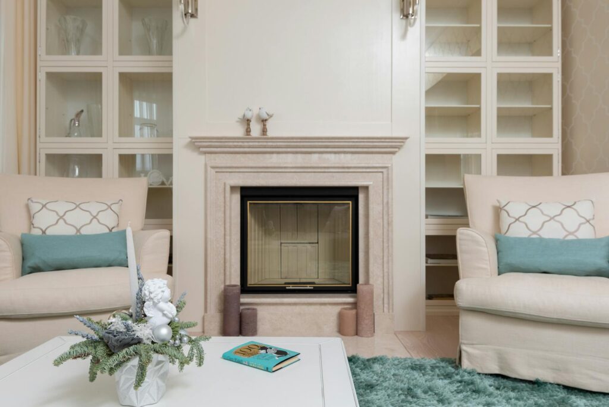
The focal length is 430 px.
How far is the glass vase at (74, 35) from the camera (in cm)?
317.4
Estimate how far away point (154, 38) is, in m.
3.227
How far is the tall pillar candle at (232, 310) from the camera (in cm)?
256.4
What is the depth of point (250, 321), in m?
2.576
